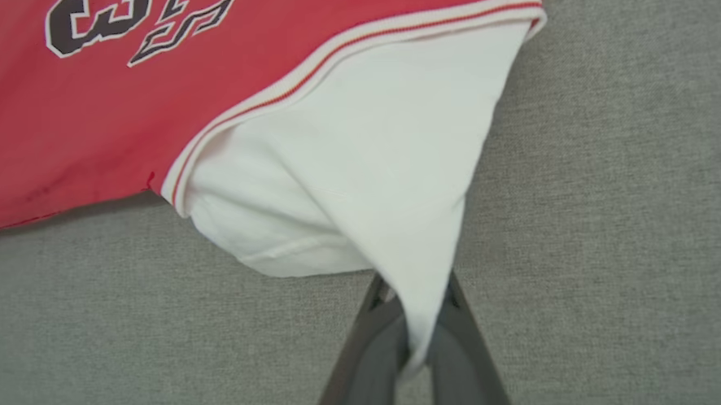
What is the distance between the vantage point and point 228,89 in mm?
178

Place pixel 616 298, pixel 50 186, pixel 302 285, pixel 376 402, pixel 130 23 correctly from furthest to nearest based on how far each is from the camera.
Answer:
1. pixel 130 23
2. pixel 50 186
3. pixel 302 285
4. pixel 616 298
5. pixel 376 402

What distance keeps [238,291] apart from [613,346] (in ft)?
0.513

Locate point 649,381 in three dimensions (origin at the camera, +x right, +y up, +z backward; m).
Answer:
(0.100, -0.062, -0.127)

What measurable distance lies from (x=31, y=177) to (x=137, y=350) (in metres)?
0.109

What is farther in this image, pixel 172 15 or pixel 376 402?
pixel 172 15

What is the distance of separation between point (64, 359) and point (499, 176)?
0.794 feet

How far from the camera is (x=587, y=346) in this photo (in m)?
0.136

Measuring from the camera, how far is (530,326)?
14.4cm

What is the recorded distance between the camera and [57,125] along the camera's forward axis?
238 millimetres

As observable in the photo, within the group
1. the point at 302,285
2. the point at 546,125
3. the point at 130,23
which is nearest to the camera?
the point at 546,125

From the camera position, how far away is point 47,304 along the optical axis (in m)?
0.232

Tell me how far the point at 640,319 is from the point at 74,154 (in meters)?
0.262

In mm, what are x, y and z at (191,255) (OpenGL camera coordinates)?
(-81, -26, -202)

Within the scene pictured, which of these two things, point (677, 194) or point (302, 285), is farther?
point (302, 285)

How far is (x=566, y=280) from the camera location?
0.142 meters

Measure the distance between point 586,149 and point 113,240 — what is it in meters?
0.232

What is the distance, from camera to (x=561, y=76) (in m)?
0.160

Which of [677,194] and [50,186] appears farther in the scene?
[50,186]

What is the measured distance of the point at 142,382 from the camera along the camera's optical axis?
7.97 inches

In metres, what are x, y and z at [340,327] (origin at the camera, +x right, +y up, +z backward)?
(-0.008, -0.053, -0.170)

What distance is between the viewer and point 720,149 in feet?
0.438

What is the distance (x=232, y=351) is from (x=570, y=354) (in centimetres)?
14.3
